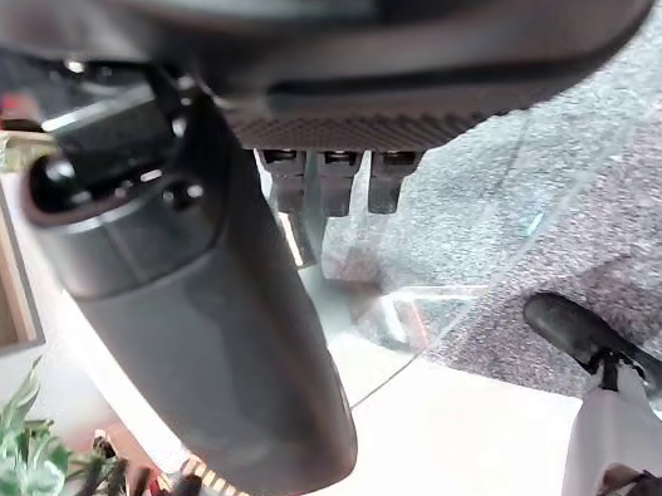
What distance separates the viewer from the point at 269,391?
8.9 centimetres

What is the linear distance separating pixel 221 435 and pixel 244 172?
6.5cm

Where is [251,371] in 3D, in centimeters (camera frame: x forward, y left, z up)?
(8.4, 1.8, -2.7)

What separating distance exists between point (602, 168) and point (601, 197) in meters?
0.040

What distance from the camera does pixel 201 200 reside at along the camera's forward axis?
6.2 centimetres

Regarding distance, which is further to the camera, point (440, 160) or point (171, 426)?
point (440, 160)

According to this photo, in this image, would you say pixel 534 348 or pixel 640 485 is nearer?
pixel 640 485

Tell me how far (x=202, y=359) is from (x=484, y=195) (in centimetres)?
62.7

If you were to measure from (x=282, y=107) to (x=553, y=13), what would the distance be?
0.040 meters

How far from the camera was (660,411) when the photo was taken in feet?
1.838

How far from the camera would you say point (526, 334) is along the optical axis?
63.4cm

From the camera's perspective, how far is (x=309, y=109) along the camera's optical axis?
0.064 metres

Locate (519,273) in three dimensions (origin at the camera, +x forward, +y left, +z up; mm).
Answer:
(625, -297, -39)

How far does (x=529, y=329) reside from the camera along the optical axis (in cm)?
63.0

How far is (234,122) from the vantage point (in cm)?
6.8

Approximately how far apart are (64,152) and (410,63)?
0.178 ft

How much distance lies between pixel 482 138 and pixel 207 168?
2.080ft

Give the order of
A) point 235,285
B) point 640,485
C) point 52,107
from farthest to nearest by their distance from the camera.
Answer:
point 640,485, point 235,285, point 52,107

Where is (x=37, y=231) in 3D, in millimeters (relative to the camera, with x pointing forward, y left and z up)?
(60, 49, 3)

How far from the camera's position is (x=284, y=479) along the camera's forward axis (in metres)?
0.103

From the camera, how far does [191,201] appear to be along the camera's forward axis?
0.200ft

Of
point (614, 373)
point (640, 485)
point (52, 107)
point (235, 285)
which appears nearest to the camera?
point (52, 107)

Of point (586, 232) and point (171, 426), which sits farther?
point (586, 232)
